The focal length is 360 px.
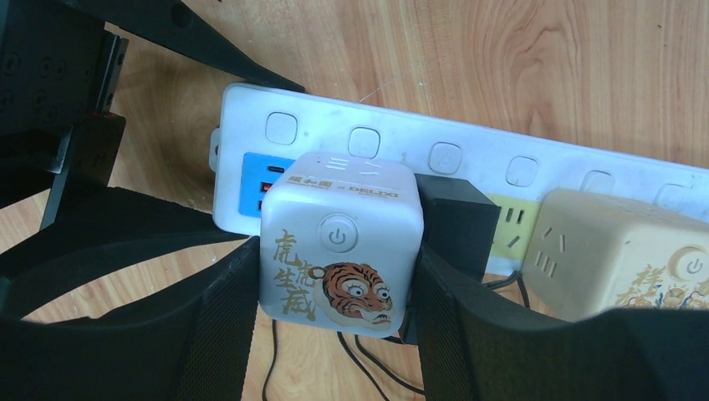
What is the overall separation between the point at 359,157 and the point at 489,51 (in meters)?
0.097

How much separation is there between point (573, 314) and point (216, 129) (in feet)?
0.655

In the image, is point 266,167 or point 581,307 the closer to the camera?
point 581,307

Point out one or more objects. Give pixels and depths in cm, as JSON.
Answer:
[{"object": "white plastic cube plug", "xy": [339, 242], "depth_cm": 12.5}, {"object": "long white plastic power strip", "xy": [402, 138], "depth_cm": 18.0}, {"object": "tiger cube plug", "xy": [334, 210], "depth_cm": 12.2}]

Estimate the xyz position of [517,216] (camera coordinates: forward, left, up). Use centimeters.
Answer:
(19.1, -8.8, -1.0)

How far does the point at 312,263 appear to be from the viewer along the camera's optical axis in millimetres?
128

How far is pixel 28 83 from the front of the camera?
10.3 cm

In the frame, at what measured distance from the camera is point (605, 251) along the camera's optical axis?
14.3 cm

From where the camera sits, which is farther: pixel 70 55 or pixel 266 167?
pixel 266 167

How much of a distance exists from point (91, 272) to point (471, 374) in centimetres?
14.4

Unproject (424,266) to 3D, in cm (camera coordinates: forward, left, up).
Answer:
(11.7, -2.4, -2.2)

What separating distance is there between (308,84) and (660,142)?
0.212 m

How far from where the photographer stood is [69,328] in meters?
0.046

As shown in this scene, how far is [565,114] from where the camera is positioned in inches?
8.20

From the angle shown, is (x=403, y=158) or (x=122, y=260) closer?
(x=122, y=260)

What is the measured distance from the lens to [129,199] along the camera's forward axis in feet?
0.589

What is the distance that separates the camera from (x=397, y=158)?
0.598 ft

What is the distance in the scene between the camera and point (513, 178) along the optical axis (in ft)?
0.611
